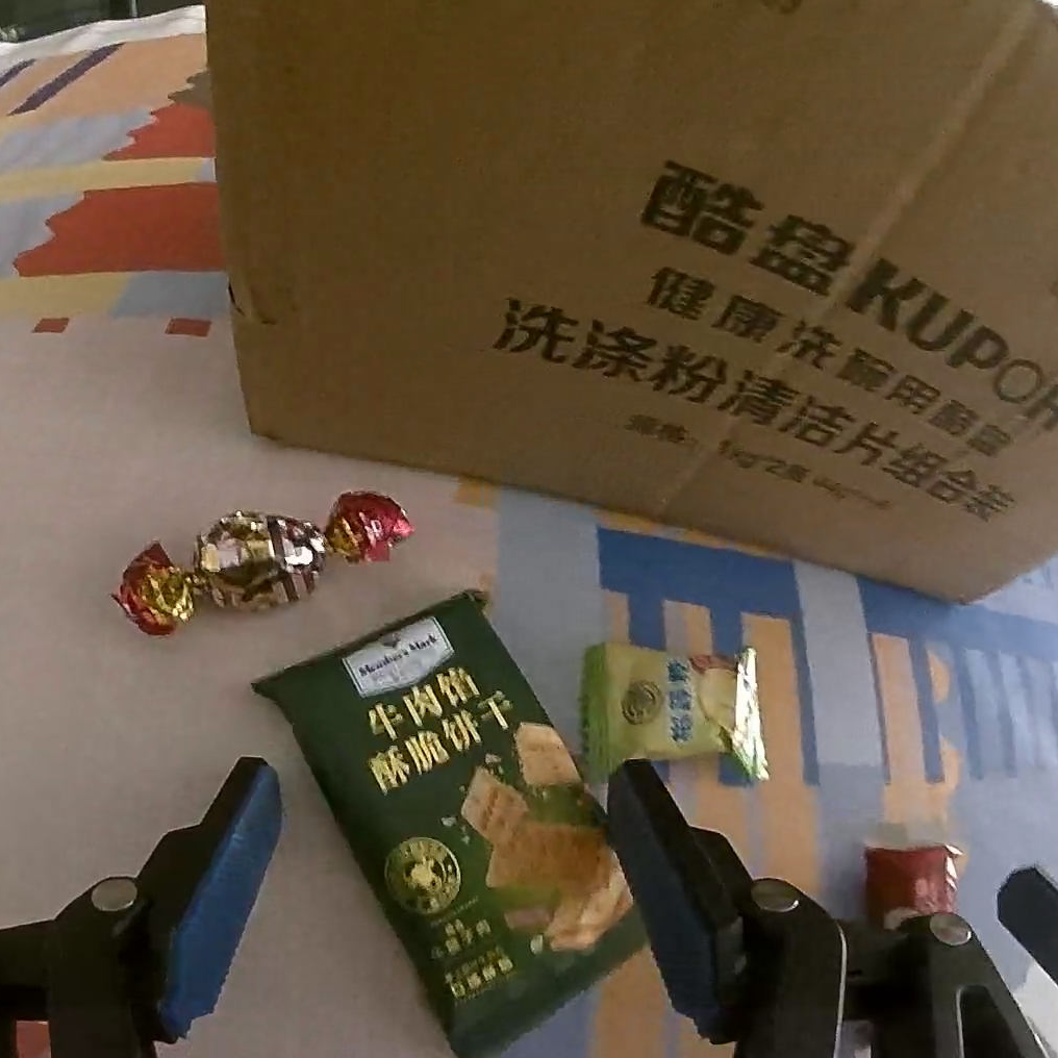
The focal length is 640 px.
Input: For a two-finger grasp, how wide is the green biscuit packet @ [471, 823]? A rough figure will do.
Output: 45 mm
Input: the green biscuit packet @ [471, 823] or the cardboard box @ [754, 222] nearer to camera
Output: the cardboard box
